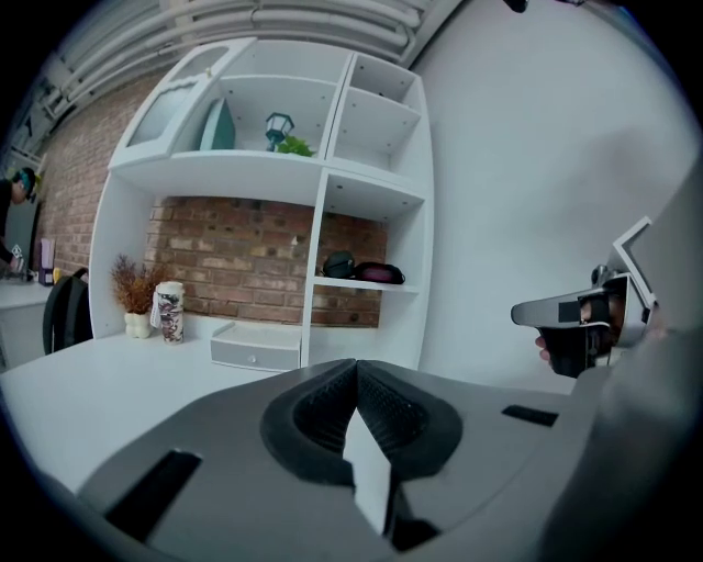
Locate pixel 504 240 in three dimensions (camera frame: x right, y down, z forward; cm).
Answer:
(42.5, -10.8, 36.2)

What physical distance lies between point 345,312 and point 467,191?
0.65 metres

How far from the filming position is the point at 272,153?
28.8 centimetres

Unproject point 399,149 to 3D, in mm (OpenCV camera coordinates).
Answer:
(180, -503, 533)

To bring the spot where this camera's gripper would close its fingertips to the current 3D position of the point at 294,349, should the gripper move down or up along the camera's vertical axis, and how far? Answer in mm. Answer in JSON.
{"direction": "down", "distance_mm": 119}

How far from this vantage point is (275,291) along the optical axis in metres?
0.58

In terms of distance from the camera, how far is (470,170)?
457mm

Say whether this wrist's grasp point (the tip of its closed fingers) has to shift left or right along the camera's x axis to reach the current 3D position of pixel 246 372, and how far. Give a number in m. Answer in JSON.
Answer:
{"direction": "left", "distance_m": 0.274}

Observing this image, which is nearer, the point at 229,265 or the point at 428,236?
the point at 428,236

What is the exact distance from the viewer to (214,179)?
348 mm

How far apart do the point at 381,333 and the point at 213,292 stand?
25.33 inches

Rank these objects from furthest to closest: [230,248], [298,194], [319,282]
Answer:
[230,248] > [298,194] > [319,282]

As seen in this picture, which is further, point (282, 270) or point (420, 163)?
point (282, 270)

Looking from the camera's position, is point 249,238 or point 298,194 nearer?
point 298,194

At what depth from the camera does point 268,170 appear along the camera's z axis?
1.105 feet

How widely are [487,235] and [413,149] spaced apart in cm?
36.3

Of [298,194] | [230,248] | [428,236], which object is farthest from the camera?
[230,248]

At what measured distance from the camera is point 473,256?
459mm

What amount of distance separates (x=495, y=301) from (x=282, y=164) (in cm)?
64.8

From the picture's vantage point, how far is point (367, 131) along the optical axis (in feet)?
1.63

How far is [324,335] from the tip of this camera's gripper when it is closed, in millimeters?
471

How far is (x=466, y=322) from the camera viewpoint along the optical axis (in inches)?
18.25

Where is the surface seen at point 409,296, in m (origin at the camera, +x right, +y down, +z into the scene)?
(0.151, 0.047, 0.430)

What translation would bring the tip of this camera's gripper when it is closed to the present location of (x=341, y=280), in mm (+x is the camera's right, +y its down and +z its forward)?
(-32, -51, 228)

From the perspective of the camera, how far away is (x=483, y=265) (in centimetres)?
42.5

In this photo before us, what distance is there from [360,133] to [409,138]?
7.27 inches
